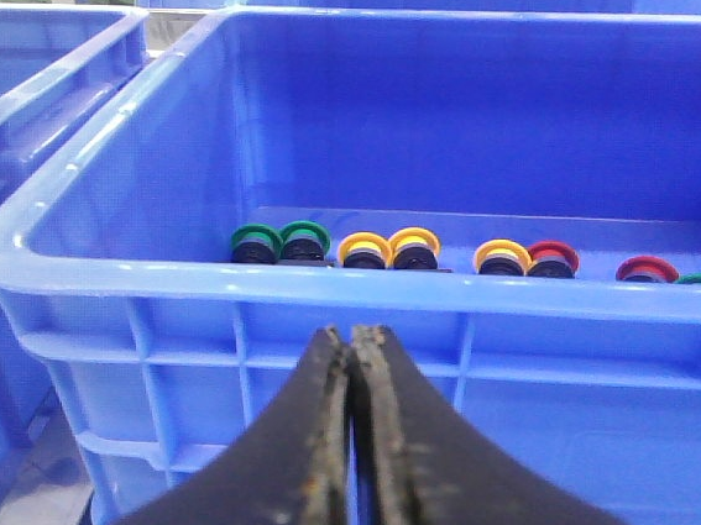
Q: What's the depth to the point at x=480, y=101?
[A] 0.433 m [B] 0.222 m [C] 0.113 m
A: A
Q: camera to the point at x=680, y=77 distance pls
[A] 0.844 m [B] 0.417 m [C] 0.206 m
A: B
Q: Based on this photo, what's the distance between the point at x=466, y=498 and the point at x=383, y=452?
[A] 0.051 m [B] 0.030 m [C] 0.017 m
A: C
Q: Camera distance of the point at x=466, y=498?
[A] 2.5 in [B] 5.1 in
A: A
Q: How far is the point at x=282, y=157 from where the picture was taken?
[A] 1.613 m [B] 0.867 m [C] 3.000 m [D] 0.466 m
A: D
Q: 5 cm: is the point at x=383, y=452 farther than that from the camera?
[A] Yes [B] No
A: A
